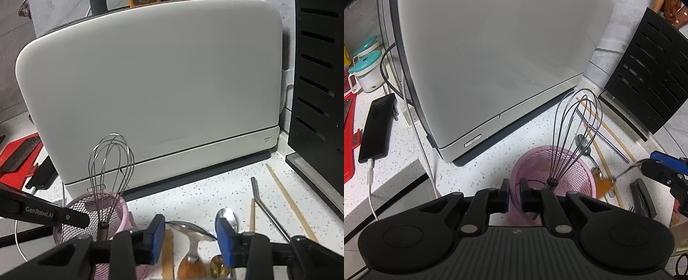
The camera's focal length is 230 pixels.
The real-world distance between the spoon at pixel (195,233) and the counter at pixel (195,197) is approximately 72 millimeters.
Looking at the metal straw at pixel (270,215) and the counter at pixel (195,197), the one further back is the counter.
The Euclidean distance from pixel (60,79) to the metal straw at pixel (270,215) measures 332 millimeters.
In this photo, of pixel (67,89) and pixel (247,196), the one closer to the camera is pixel (67,89).
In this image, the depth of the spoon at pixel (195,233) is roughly 299 millimeters.
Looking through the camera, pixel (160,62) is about 283 millimeters away.
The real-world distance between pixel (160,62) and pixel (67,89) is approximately 122 millimeters.
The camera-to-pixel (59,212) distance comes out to 197 millimeters.
